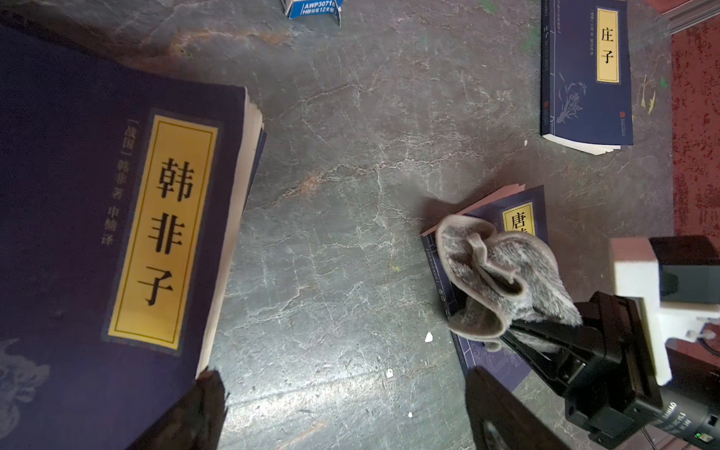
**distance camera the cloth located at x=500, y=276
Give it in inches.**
8.7 inches

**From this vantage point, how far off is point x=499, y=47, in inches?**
12.4 inches

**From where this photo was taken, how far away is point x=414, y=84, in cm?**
25.5 centimetres

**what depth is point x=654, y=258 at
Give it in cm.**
19.1 centimetres

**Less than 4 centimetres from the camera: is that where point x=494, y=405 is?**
no

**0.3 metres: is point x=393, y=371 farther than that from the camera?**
no

